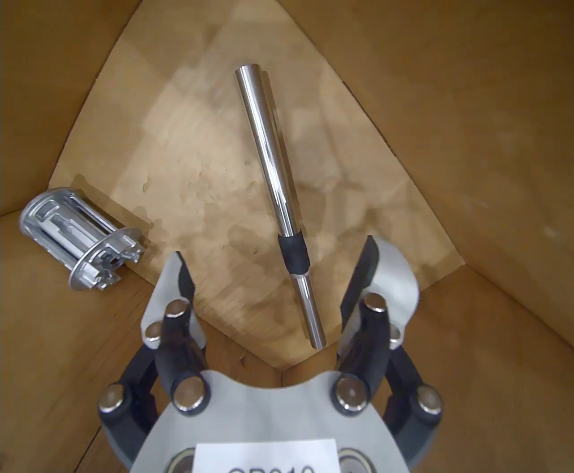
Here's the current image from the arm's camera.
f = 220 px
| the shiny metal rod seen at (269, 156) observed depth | 15.2 centimetres |
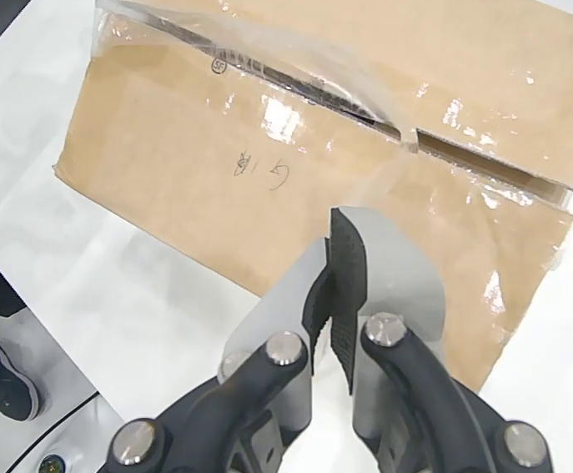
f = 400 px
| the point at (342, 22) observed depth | 24.9 centimetres |
